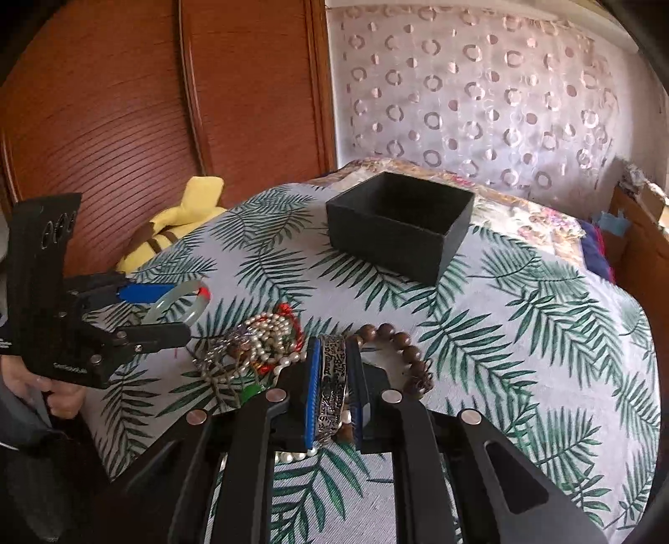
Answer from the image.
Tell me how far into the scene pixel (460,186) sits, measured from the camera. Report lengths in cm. 115.1 centimetres
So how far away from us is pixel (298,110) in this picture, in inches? 41.7 inches
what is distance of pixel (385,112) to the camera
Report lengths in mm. 1788 millimetres
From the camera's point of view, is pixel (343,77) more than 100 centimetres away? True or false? True
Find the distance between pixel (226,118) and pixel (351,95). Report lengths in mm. 1551 millimetres
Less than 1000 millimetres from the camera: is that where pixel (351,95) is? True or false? False
